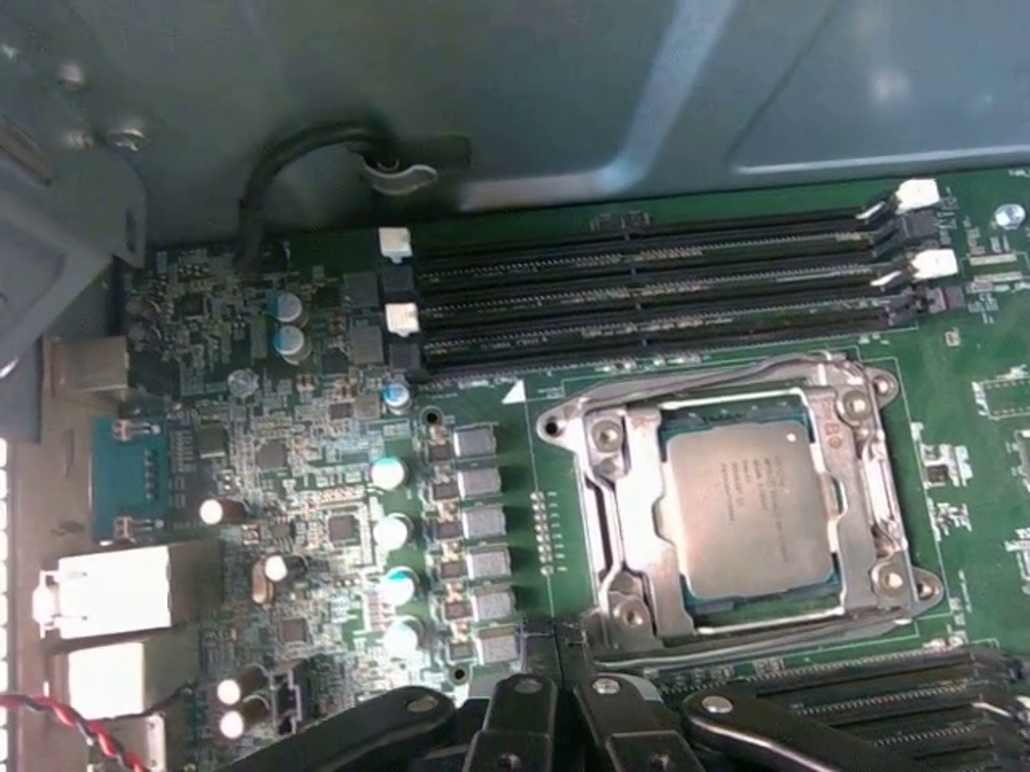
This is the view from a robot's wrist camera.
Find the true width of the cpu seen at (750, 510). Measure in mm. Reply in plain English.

In reality, the cpu seen at (750, 510) is 44 millimeters wide.

